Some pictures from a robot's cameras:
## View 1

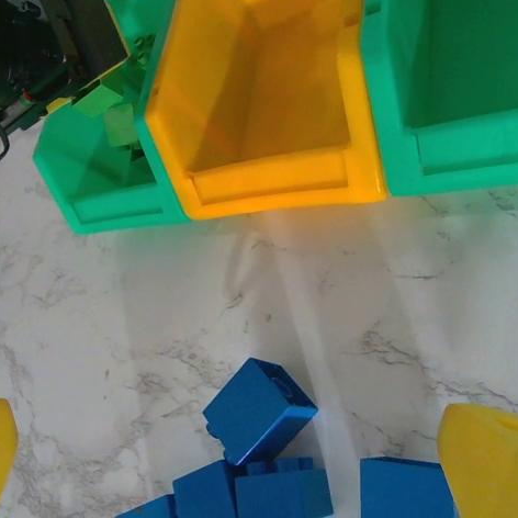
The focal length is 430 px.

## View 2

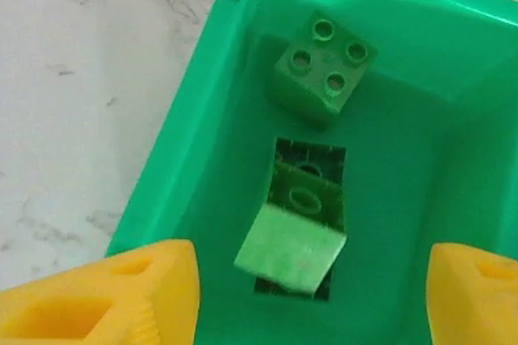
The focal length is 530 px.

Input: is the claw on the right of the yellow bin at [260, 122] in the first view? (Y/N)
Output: N
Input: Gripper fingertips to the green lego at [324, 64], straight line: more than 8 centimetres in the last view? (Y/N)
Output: Y
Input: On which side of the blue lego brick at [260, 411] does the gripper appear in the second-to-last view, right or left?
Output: left
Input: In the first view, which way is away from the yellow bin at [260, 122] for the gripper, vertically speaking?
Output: down
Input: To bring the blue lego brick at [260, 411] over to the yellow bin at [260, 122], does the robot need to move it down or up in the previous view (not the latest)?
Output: up
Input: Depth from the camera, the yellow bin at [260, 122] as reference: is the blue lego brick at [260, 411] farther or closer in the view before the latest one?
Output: closer
